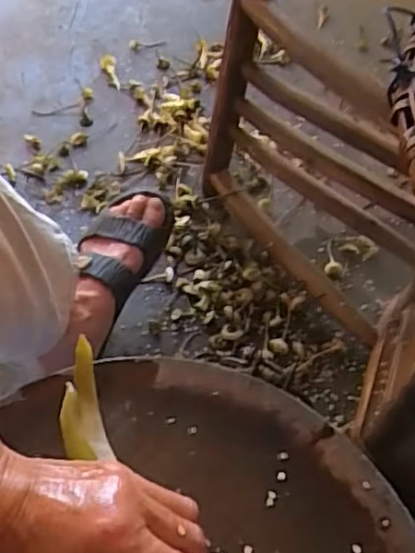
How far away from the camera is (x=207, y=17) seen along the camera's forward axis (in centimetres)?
115.0

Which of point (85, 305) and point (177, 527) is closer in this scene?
point (177, 527)

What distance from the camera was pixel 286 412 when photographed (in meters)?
0.459

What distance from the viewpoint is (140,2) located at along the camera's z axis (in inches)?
46.16

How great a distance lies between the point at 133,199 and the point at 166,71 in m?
0.394

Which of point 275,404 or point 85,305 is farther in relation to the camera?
point 85,305

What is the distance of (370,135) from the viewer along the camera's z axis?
0.684m

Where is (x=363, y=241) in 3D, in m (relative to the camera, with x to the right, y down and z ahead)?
(0.212, -0.048, 0.898)

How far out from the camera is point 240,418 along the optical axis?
457mm

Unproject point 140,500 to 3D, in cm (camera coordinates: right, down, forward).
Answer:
(-3.6, 11.8, 35.6)

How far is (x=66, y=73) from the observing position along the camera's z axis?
1051 mm

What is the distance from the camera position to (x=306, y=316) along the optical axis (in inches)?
32.88

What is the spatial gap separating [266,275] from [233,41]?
0.300 meters

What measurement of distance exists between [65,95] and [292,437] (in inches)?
29.64

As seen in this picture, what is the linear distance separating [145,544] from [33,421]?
145 millimetres

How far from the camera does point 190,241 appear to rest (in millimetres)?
886

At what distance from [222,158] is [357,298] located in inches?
10.15

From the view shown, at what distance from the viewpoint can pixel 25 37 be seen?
1090mm

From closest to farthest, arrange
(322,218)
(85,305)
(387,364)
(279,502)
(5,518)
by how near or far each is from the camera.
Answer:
(5,518)
(279,502)
(85,305)
(387,364)
(322,218)

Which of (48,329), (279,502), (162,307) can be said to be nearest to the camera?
(279,502)

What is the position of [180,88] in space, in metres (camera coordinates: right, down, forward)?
(-0.044, -0.303, 1.040)

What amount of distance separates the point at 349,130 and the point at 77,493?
494 mm

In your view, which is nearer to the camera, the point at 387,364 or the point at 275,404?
the point at 275,404
